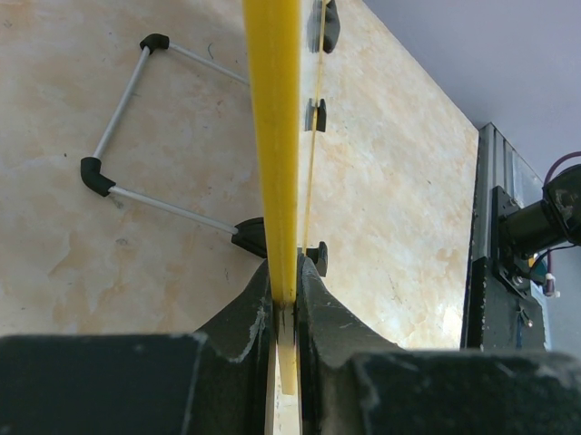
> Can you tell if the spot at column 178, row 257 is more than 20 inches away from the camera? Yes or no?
No
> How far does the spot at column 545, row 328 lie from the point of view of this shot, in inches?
19.7 inches
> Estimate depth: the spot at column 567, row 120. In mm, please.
731 millimetres
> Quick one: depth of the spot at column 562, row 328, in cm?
53.3 centimetres
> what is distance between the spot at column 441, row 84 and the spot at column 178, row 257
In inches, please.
27.9 inches
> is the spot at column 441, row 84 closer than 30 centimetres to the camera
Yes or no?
No
